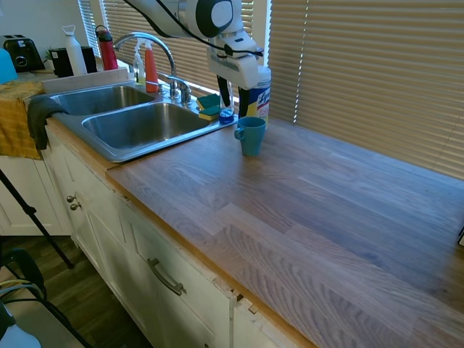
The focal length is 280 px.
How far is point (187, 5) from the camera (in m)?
0.552
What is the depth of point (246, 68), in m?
0.656
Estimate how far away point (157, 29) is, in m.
0.630
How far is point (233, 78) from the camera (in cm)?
71.7
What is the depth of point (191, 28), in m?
0.576
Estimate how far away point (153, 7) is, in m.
0.590
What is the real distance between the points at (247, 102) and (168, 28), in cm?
26.3
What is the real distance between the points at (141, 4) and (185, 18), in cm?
9.1
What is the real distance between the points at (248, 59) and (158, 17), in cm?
21.2
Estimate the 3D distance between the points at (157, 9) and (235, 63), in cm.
20.3
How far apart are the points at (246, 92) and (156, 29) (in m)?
0.257
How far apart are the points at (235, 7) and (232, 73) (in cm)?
14.4
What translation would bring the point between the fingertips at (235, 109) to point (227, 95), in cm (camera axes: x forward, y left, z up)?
0.8, 2.5, 4.2
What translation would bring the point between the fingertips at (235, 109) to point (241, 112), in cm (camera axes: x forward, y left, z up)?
-4.7, -1.5, -1.9
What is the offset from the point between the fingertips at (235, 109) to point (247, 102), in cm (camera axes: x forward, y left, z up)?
-5.8, -3.0, 0.4
